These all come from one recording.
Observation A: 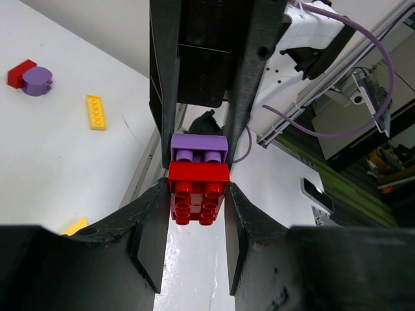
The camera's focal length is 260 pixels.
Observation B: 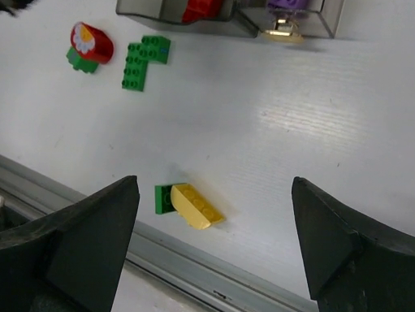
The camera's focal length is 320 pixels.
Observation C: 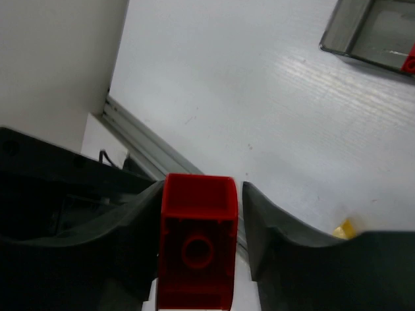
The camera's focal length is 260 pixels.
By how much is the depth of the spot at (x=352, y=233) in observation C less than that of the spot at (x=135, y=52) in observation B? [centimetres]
14.3 cm.
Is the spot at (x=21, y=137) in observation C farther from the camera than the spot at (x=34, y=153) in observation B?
No.
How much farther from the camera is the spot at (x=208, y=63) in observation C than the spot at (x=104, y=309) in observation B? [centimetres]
29.6 cm.
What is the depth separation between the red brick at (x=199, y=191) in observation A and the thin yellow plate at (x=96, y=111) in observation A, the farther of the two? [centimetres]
Roughly 44.6 cm.
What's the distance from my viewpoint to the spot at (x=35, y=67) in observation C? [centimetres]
Roughly 53.2 cm.
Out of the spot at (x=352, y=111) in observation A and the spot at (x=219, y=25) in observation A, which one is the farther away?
The spot at (x=352, y=111) in observation A.
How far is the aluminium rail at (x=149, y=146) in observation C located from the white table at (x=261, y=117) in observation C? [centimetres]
Roughly 25.6 cm.
